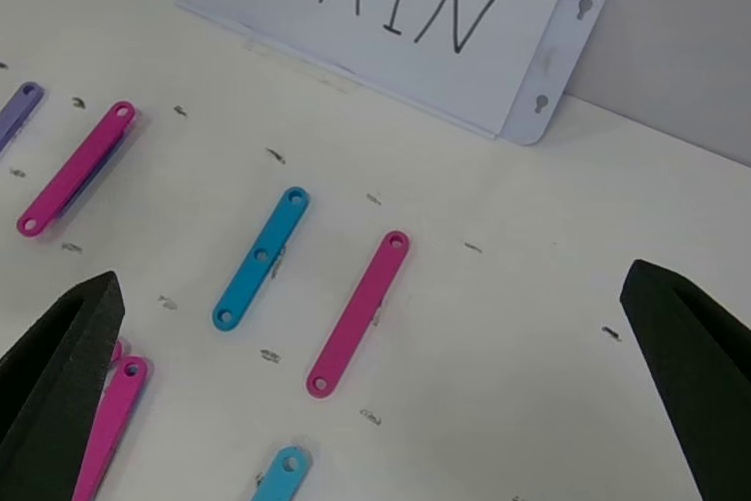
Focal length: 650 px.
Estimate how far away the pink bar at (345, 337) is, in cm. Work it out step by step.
Physical span ~ 12.9 cm
Endpoints: (314, 395), (402, 232)
Span in the image = sqrt((402 - 314)**2 + (395 - 232)**2) = 185 px
Distance = focal length * physical span / span in the image = 650 * 12.9 / 185 = 45.3 cm
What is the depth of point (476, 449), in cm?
40.1
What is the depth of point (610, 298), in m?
0.43
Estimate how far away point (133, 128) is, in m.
0.51
